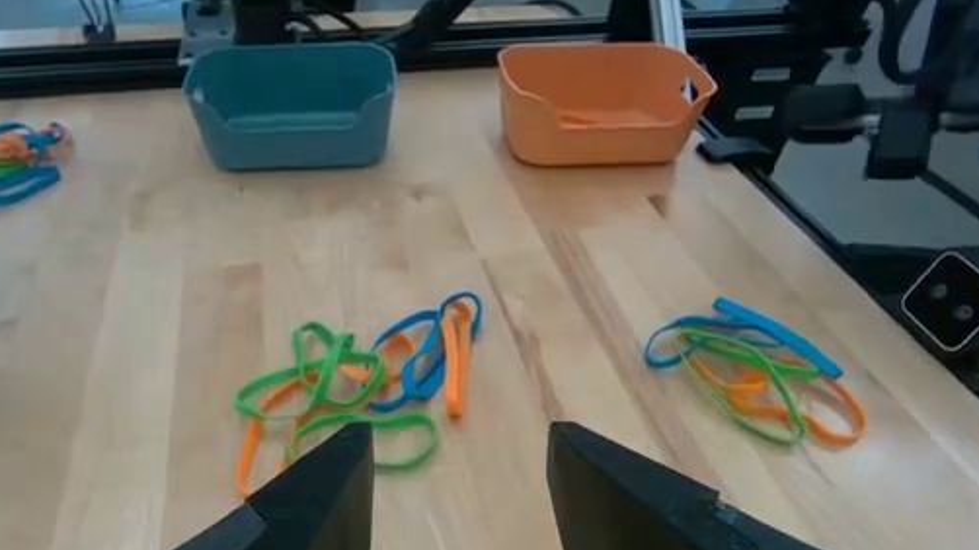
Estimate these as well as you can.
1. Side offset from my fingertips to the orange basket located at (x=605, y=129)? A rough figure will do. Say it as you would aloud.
right by fourteen centimetres
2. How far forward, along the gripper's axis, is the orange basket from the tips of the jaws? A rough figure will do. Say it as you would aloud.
thirty-nine centimetres
